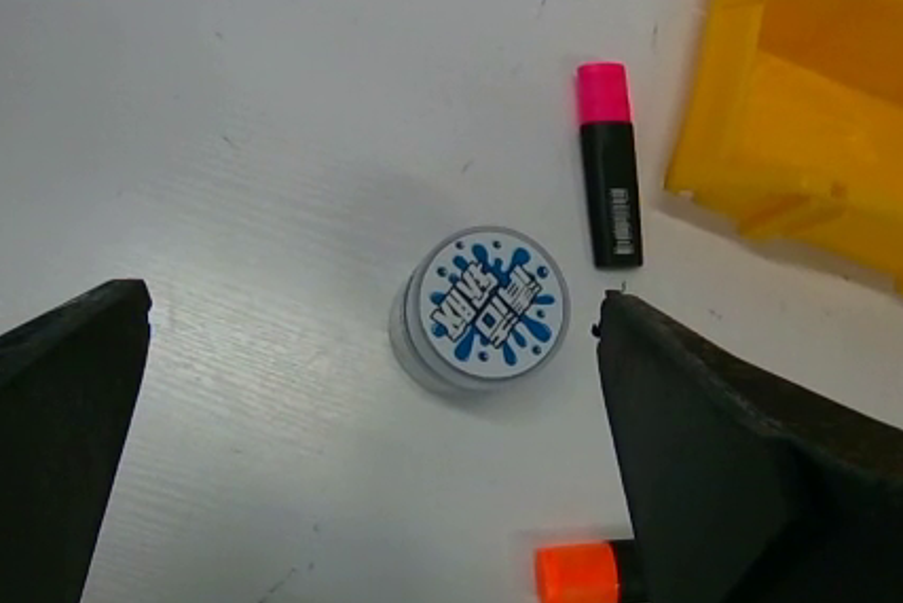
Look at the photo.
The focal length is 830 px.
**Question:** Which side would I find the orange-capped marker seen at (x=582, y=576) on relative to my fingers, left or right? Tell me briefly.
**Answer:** From what I can see, right.

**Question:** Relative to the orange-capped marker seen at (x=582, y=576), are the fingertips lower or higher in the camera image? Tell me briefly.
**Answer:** In the camera image, the fingertips appear higher than the orange-capped marker seen at (x=582, y=576).

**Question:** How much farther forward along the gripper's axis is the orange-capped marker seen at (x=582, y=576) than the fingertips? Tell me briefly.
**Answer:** 0.9 in ahead.

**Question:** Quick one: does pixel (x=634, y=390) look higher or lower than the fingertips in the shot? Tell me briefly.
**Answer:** In the shot, pixel (x=634, y=390) appears lower than the fingertips.

